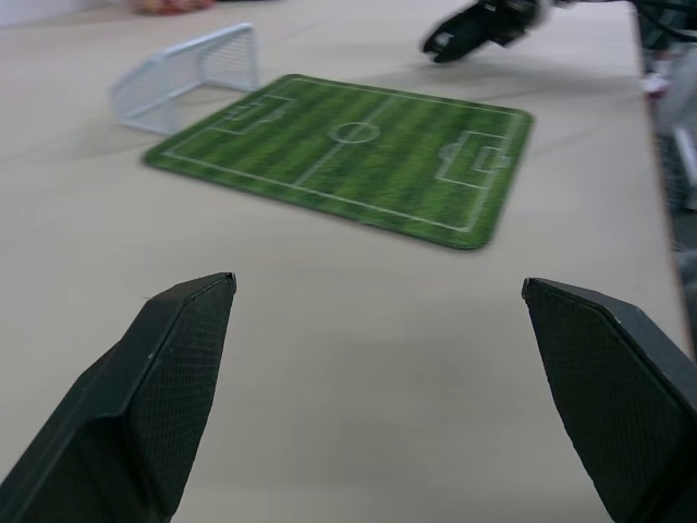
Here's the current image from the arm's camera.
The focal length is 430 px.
How much is the distance from the spot at pixel 538,286 to the spot at pixel 190,90, in cm? Leave out the unit.
Answer: 37.8
Is it the case that the spot at pixel 392,74 is closer to the camera than the spot at pixel 552,381?
Answer: no
Could you estimate how far the spot at pixel 538,286 is from the camera, in cm? Leave out the unit.
Answer: 9.4
I want to know how far the spot at pixel 338,70 is from the camera. Use cm. Leave out the unit.
Answer: 42.2
